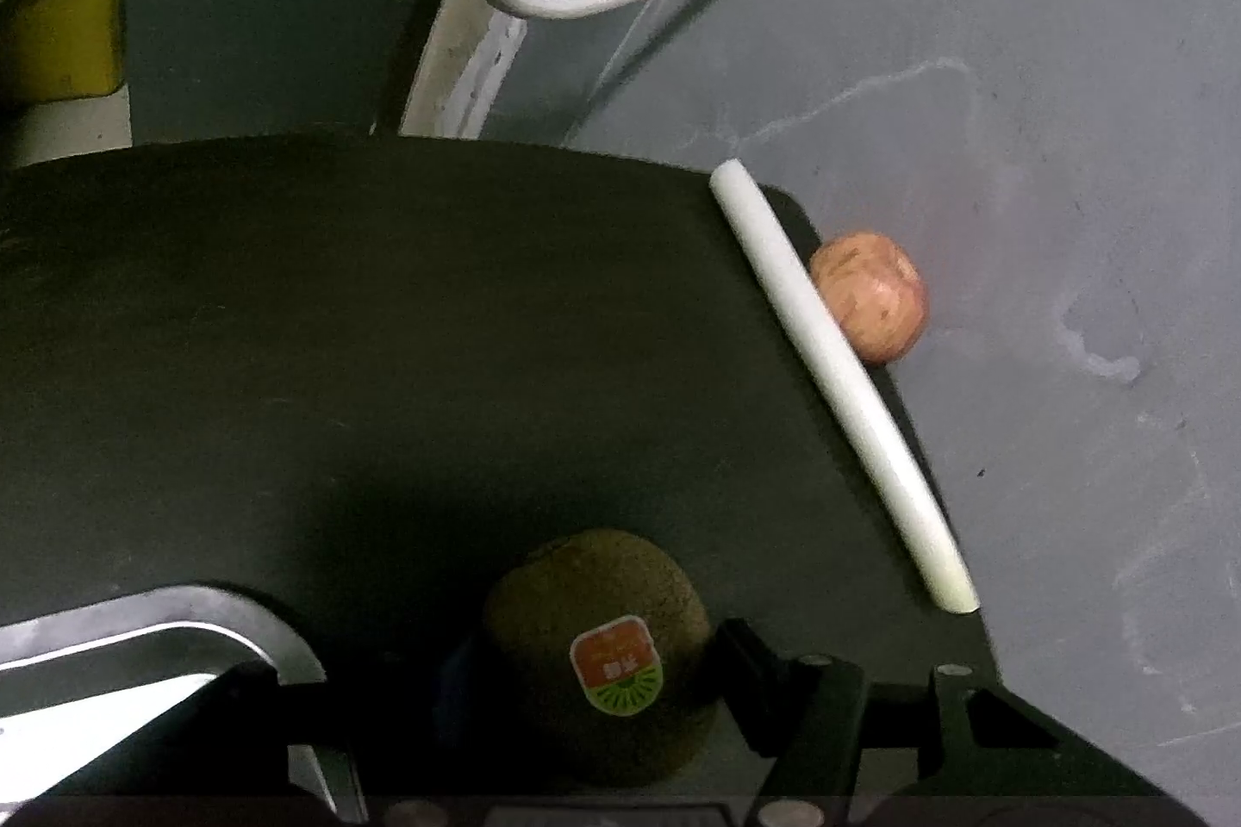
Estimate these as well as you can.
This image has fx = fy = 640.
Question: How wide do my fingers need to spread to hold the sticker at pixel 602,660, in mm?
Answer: A grasp on the sticker at pixel 602,660 requires a jaw opening of about 18 mm.

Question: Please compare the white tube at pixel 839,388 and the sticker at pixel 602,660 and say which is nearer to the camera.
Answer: Checking the white tube at pixel 839,388 against the sticker at pixel 602,660, the one with less depth is the sticker.

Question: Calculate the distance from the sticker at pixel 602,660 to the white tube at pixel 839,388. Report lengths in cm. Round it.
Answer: Taking depth into account, the sticker at pixel 602,660 and the white tube at pixel 839,388 are 21 cm apart.

